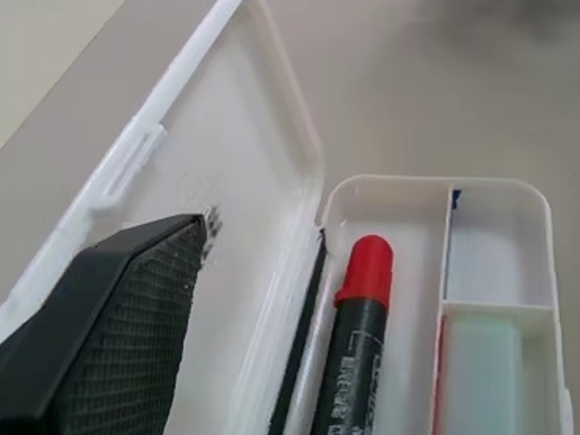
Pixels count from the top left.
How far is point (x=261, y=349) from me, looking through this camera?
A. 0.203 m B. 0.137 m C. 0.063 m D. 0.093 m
A.
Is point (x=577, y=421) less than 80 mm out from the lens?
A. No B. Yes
A.
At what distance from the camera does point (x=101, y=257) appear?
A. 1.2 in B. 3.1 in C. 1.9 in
B.
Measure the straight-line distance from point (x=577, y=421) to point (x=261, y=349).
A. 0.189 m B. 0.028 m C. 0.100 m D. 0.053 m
C.
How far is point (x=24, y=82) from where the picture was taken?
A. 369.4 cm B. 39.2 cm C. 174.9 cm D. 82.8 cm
B.
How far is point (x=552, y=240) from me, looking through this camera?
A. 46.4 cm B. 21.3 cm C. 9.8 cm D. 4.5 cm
B.
